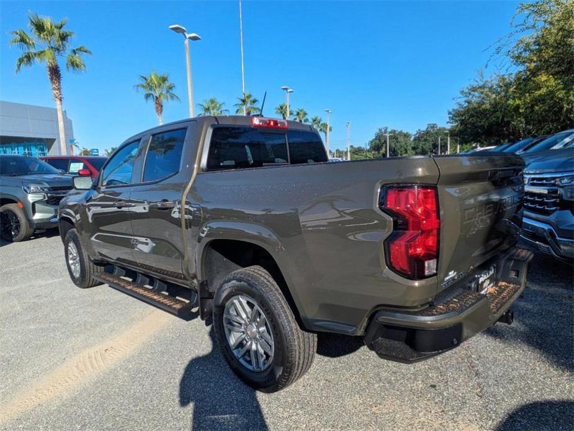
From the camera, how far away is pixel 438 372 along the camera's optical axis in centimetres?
267

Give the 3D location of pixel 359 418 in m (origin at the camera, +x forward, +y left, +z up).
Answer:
(2.26, -0.45, -1.27)

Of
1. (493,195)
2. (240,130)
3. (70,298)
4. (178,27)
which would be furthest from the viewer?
(178,27)

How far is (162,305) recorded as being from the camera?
10.6ft

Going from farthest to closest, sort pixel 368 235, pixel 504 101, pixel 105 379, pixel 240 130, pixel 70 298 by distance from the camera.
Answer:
pixel 504 101, pixel 70 298, pixel 240 130, pixel 105 379, pixel 368 235

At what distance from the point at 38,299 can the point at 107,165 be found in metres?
1.99

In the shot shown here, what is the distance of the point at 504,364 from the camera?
2721mm

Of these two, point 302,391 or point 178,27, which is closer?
point 302,391

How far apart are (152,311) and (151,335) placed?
0.68m

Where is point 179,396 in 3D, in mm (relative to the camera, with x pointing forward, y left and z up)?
(2564, 760, -1281)

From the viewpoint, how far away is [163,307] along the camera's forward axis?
10.5 ft

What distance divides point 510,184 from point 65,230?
555 cm

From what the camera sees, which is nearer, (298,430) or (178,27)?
(298,430)

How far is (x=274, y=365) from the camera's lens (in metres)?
2.39

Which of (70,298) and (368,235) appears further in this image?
(70,298)

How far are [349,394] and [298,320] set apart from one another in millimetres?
663

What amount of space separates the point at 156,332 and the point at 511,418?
9.81 ft

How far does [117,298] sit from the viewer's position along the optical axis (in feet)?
15.1

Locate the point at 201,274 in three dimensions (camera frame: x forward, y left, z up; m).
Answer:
(2.88, 0.68, -0.47)

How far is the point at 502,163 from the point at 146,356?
3.19m

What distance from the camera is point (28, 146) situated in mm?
33000

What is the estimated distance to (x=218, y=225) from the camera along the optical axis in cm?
261

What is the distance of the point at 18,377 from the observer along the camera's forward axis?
9.55 feet
